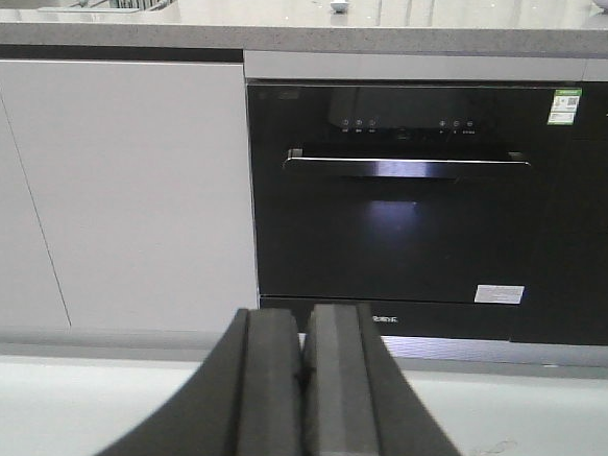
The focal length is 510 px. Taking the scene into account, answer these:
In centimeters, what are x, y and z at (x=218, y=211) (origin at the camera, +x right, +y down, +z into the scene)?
(-17.2, -3.4, 103.8)

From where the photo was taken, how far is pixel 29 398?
3.913ft

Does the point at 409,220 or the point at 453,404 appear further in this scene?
the point at 453,404

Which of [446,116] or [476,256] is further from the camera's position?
[476,256]

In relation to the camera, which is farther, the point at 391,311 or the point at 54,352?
the point at 54,352

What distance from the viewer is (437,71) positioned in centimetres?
87.8

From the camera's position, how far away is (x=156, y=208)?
1.042 metres

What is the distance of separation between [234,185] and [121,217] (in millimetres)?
252

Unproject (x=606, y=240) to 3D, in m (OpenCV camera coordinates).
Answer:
(0.602, 0.024, 1.038)

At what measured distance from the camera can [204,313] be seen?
3.871 feet

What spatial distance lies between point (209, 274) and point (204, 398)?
3.482ft

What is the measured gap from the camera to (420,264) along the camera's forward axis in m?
1.082

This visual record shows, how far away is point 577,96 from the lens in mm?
883

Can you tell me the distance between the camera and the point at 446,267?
108.4 cm

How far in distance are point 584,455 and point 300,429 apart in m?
1.218

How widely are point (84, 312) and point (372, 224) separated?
695 mm

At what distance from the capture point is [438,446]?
0.239ft

